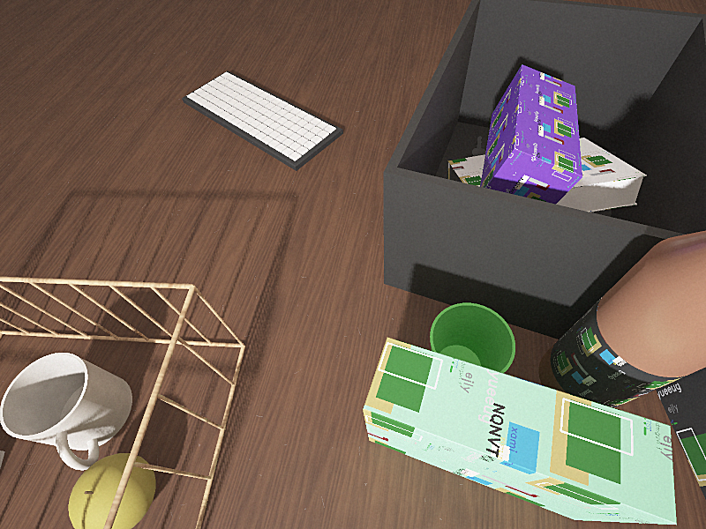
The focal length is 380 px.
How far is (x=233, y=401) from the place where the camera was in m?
0.481

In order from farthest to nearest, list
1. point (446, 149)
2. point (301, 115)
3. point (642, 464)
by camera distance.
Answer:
1. point (301, 115)
2. point (446, 149)
3. point (642, 464)

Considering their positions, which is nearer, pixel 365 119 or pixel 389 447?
pixel 389 447

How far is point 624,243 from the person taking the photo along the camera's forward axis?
0.331 meters

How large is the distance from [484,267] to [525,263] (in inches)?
1.80

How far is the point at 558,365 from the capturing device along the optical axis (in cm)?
42.1

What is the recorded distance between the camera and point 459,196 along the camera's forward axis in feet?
1.186

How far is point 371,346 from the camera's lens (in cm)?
50.8

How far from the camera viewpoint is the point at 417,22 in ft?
3.169

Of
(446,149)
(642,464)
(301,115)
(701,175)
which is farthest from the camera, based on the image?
(301,115)

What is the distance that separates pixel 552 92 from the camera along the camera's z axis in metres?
0.441

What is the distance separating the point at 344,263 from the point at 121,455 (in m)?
0.359

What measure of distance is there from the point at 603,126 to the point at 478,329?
1.482 feet

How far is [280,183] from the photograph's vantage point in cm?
68.6

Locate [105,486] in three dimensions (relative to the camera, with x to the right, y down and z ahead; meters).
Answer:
(-0.244, 0.219, 0.375)

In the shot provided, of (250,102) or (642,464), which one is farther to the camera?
(250,102)

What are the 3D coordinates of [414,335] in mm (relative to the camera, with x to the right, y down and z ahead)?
(83, 96, 512)

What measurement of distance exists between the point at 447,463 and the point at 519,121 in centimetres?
35.3

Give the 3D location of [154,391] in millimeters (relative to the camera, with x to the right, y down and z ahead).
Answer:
(-168, 108, 323)

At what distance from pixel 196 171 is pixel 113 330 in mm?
324

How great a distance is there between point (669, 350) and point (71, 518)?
1.799 feet

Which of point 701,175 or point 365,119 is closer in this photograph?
point 701,175

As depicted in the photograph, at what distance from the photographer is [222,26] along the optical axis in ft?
3.371
